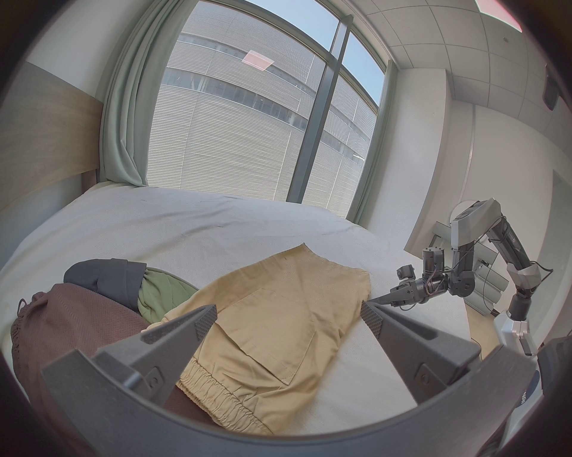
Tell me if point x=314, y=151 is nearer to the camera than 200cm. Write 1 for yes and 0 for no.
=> 1
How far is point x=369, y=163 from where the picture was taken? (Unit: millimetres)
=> 1792mm
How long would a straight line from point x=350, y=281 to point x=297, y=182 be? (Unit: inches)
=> 49.9in
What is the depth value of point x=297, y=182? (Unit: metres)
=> 1.509m
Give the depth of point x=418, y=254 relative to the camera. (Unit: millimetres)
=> 1867mm
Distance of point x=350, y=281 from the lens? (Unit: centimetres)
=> 40.1cm
